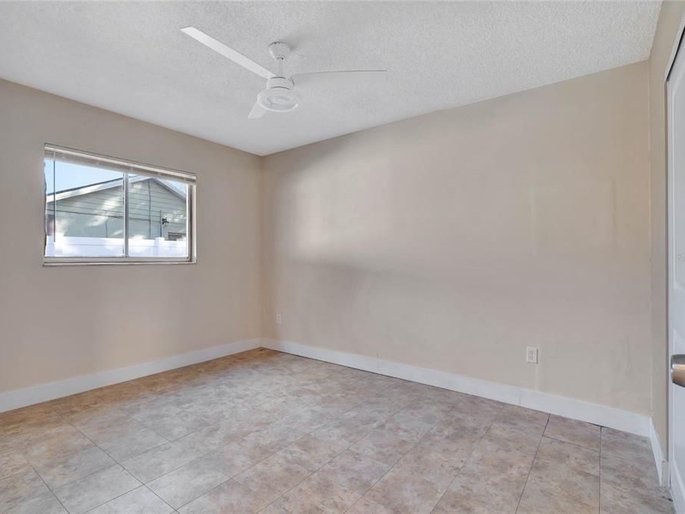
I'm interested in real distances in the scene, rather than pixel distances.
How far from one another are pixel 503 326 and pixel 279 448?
199 cm

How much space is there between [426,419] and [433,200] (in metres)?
1.90

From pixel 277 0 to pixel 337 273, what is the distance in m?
2.70

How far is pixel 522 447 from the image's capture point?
2.25 meters

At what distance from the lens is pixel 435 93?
299cm

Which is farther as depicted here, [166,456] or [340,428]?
[340,428]

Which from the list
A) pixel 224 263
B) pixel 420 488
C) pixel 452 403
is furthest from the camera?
pixel 224 263

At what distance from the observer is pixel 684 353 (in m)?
1.37

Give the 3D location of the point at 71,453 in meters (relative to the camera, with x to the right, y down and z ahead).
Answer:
(-1.65, 1.19, 2.11)

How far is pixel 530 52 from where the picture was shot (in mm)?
2386

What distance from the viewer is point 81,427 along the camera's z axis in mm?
2441

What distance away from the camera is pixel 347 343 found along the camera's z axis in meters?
3.97

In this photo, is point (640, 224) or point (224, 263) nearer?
point (640, 224)

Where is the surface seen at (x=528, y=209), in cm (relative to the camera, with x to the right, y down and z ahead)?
(149, -38, 289)

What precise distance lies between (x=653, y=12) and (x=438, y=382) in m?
2.94

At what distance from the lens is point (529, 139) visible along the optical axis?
114 inches

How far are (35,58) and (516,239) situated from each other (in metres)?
3.77

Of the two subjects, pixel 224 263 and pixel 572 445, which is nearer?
pixel 572 445

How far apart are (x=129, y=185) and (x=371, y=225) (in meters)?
2.50

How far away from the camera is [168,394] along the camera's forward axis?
3071 mm

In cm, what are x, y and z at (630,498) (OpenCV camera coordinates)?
(141, 119, 179)

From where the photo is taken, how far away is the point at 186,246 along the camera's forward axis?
408cm

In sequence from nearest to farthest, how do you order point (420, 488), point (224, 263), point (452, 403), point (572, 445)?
point (420, 488)
point (572, 445)
point (452, 403)
point (224, 263)
